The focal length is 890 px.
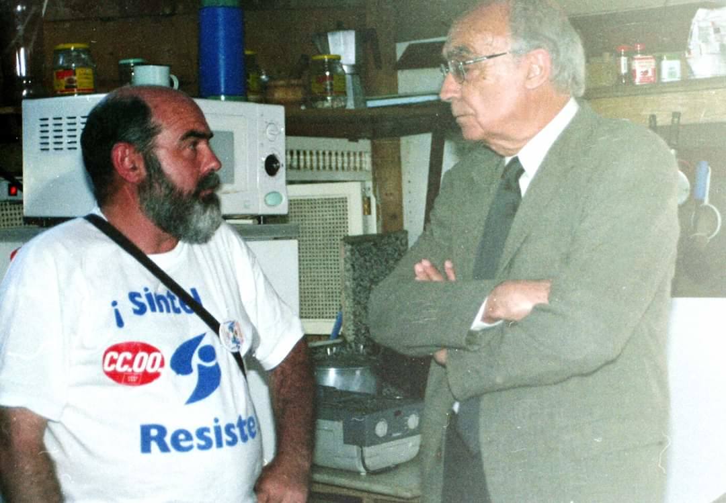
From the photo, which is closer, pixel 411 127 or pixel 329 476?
pixel 329 476

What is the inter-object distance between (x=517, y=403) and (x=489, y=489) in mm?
151

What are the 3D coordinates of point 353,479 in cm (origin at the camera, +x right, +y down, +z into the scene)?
(-2, 58, 225)

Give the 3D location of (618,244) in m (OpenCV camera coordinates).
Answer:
(0.40, -0.01, 1.41)

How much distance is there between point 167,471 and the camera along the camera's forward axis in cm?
157

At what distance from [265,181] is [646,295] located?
3.85 ft

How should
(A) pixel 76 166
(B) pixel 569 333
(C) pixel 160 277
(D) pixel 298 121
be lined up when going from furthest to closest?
1. (D) pixel 298 121
2. (A) pixel 76 166
3. (C) pixel 160 277
4. (B) pixel 569 333

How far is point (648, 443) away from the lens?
143 cm

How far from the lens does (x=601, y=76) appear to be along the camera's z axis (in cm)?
241

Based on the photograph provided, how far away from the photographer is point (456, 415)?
5.19ft

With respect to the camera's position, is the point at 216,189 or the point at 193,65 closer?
the point at 216,189

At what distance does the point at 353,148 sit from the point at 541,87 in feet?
5.21

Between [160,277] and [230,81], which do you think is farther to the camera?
[230,81]

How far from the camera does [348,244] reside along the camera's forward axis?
282 cm

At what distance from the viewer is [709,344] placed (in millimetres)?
2209

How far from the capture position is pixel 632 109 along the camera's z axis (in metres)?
2.34

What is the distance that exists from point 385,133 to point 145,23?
0.85 m

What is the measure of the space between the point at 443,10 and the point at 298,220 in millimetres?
814

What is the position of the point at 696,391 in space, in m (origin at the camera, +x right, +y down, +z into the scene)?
(0.82, 0.35, 2.21)

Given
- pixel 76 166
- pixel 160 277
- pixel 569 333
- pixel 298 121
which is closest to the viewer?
pixel 569 333

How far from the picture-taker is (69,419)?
153 cm

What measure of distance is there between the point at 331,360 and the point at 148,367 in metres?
1.18

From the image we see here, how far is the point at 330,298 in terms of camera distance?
2.94 meters
